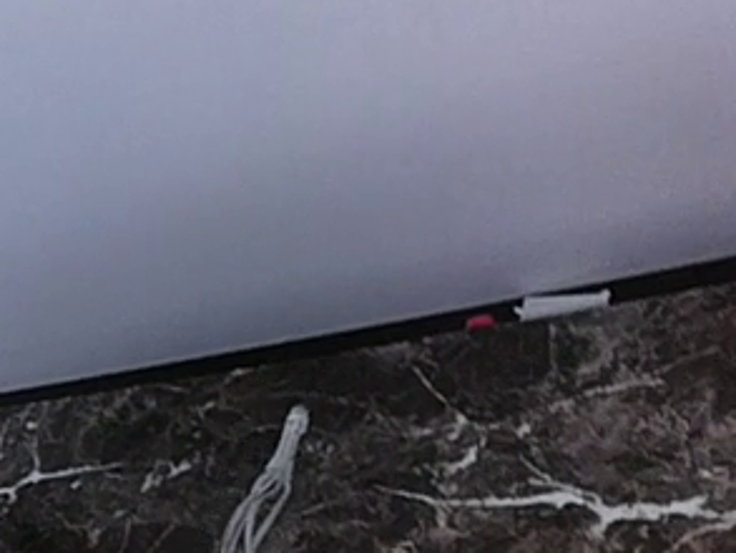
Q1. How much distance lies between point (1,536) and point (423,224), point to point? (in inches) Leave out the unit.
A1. 16.4

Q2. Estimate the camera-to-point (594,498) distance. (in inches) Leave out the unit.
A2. 17.3

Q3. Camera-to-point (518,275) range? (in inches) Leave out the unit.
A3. 22.7

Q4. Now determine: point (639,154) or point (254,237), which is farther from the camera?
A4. point (254,237)

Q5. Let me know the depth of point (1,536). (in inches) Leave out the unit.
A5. 24.8

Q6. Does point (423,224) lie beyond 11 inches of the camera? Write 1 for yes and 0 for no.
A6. 1

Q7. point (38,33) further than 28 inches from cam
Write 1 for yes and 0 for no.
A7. 0

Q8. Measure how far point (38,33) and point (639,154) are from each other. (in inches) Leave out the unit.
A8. 14.5

